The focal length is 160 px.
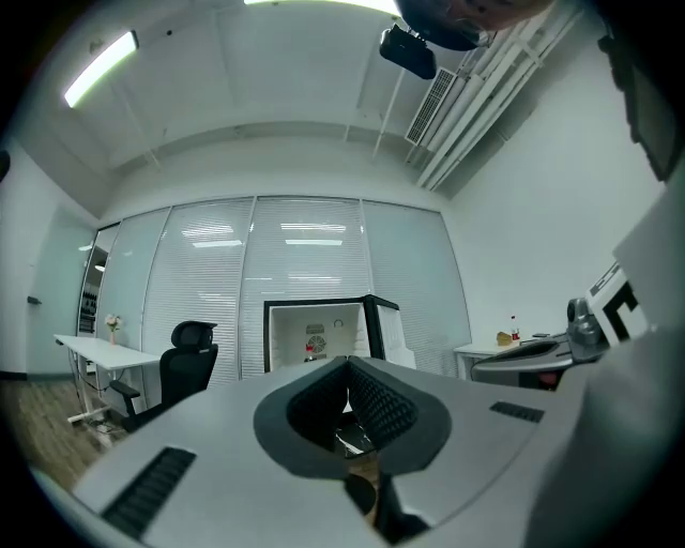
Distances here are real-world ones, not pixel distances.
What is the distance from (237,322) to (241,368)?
35.3 centimetres

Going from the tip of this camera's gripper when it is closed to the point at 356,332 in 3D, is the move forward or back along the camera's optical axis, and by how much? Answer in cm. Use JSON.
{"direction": "forward", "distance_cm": 60.1}

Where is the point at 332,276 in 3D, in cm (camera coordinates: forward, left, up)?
(133.5, 9.8, -0.6)

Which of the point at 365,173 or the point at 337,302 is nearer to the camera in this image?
the point at 337,302

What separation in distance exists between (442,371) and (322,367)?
170.7 cm

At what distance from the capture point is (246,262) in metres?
1.235

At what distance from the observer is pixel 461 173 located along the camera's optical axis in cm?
164.1

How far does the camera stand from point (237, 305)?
3.658 ft

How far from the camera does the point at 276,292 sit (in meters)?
1.215

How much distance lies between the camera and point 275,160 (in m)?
1.597

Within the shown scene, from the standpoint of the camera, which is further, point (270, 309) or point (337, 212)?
point (337, 212)

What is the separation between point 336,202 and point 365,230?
16.87 inches

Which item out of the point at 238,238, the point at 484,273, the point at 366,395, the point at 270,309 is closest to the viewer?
the point at 366,395

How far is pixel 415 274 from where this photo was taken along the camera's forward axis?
1485 mm

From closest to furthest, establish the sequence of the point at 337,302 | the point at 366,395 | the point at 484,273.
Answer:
the point at 366,395 < the point at 337,302 < the point at 484,273

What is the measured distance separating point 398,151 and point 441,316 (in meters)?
2.354

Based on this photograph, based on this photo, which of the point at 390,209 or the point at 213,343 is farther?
the point at 390,209

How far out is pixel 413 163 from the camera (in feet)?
6.425

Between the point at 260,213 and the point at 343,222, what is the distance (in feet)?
2.645

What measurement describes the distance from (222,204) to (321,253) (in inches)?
46.65

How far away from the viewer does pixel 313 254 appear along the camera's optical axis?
1.366 meters

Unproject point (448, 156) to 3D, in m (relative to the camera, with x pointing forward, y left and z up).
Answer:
(1.389, -1.192, 1.358)

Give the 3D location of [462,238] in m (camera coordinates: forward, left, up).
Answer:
(1.722, -1.485, 0.474)

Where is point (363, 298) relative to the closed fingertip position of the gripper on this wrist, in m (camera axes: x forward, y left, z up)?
(0.562, -0.074, -0.040)

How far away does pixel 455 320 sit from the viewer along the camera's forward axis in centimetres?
141.7

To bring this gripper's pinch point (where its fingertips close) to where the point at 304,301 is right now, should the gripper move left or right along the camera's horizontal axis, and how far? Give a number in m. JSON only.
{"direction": "left", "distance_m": 0.164}

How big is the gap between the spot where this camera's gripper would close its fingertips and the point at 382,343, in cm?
54.7
